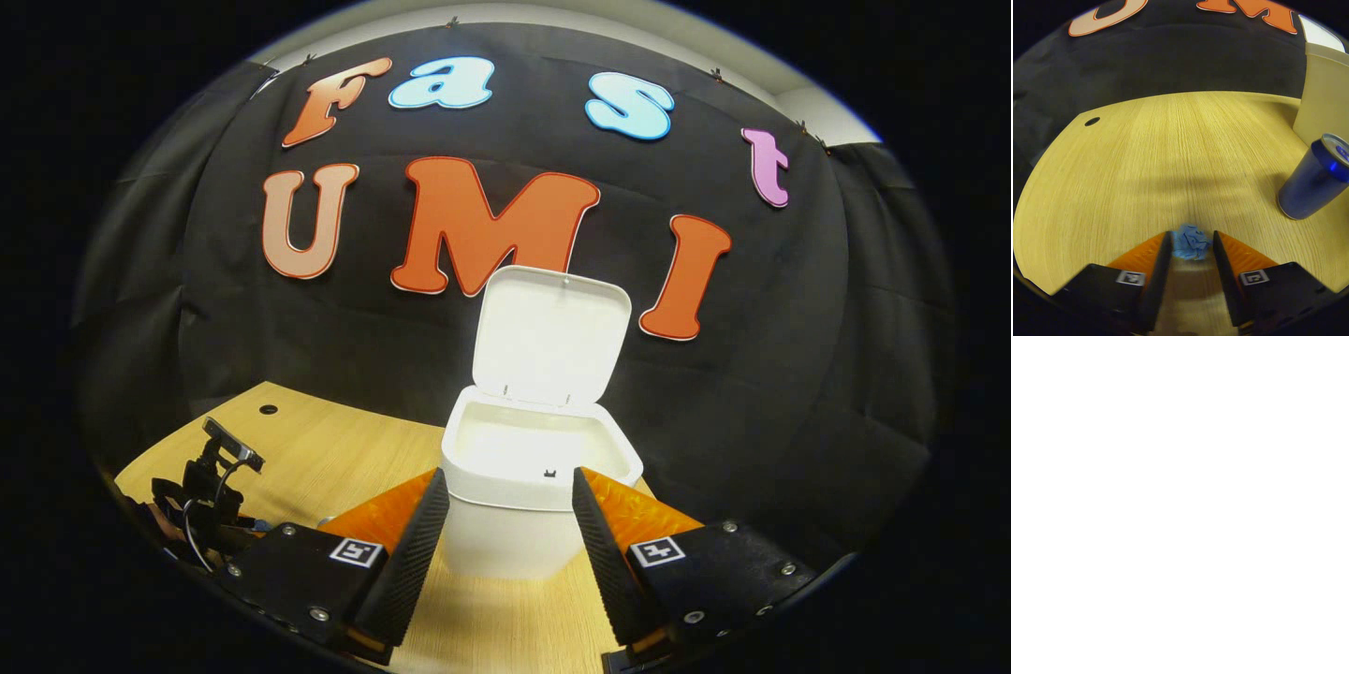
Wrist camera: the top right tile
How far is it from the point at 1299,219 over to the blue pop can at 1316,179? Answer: About 7.7 cm.
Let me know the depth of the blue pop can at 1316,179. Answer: Around 9.5 cm.
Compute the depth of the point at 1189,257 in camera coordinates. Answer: It's about 11.7 cm away.
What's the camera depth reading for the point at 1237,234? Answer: I'd estimate 13.9 cm.
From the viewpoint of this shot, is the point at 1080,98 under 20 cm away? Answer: no
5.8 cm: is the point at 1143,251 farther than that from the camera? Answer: yes
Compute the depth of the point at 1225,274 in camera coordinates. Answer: Approximately 6.8 cm.
